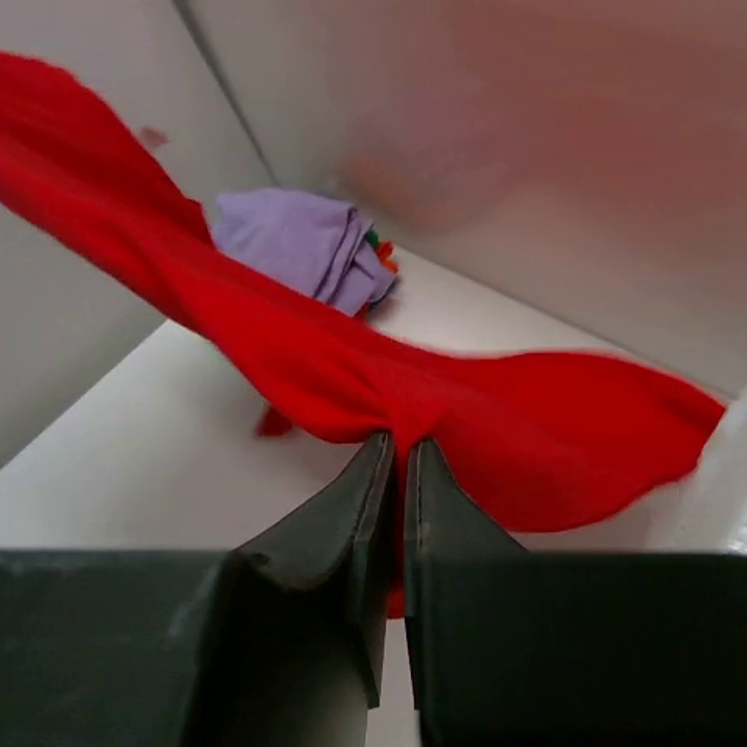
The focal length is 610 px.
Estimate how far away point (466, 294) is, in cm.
82.1
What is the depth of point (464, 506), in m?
0.10
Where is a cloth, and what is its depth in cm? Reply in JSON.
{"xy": [302, 240], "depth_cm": 77.8}
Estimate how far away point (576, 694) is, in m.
0.03
